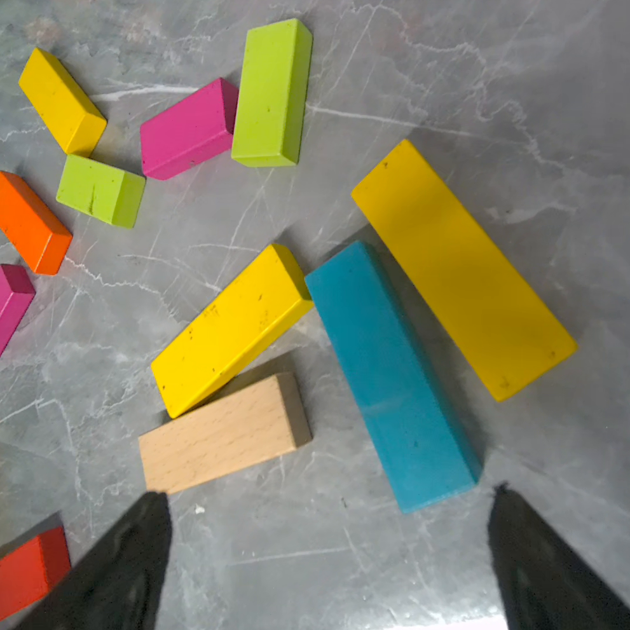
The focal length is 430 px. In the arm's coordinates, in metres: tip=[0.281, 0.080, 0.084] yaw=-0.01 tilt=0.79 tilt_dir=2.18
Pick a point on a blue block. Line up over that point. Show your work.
Blue block: at (390, 376)
Where the gripper would land: (403, 456)
Offset right in the picture ≈ -0.004 m
Offset up in the picture ≈ 0.026 m
Picture right, in the arm's axes = (cos(yaw), sin(yaw)) = (cos(-0.01), sin(-0.01)) = (1.000, -0.010)
Picture up, in the arm's axes = (-sin(yaw), cos(yaw)) = (0.010, 1.000)
Move = offset right × picture right + offset up × picture up = -0.004 × (1.000, -0.010) + 0.026 × (0.010, 1.000) = (-0.004, 0.026) m
New position = tip + move = (0.281, 0.080) + (-0.004, 0.026) = (0.277, 0.106) m
Length of the move = √((-0.004)² + 0.026²) = 0.026 m
Lined up to begin with (within 0.02 m)? 0.026 ≥ 0.02, so no
